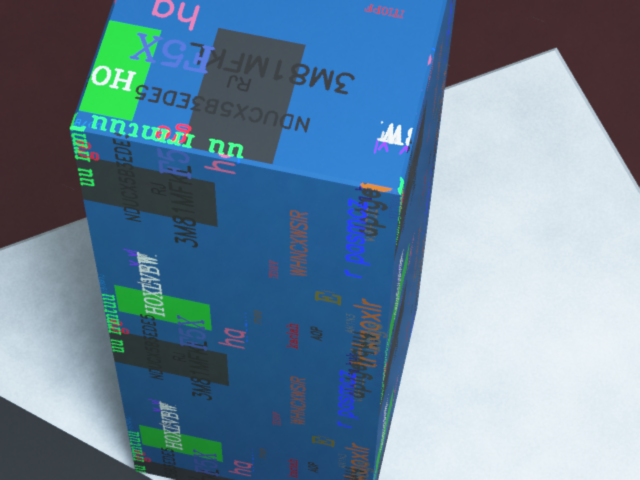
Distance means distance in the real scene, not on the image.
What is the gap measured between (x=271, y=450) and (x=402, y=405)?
0.068m

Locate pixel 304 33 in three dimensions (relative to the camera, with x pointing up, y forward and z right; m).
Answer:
(0.046, 0.429, -0.003)

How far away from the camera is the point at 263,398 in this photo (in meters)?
0.520

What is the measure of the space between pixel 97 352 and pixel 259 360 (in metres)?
0.126

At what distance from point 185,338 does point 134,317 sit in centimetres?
1.5

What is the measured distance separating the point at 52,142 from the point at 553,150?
96.4cm

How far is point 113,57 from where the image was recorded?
425 millimetres

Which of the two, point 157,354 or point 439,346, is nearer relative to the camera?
point 157,354

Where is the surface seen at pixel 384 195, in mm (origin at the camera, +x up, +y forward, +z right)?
(10, 411, 14)

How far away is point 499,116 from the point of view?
2.155 feet

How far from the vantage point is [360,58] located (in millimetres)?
426

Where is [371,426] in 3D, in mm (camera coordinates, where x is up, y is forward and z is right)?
(-50, 520, 14)

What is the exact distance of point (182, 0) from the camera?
17.04 inches

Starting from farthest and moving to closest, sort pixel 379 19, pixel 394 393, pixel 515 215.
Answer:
pixel 515 215, pixel 394 393, pixel 379 19

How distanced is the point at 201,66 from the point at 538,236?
23.5 centimetres

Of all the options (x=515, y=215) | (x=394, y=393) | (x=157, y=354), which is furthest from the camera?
(x=515, y=215)

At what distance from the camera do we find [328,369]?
494mm

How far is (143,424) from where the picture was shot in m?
0.555

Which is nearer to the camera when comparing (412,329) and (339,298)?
(339,298)

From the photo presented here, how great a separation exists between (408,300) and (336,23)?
0.441 ft

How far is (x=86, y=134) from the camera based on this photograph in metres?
0.417

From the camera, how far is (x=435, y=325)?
618 mm

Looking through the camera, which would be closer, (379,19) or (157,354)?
(379,19)
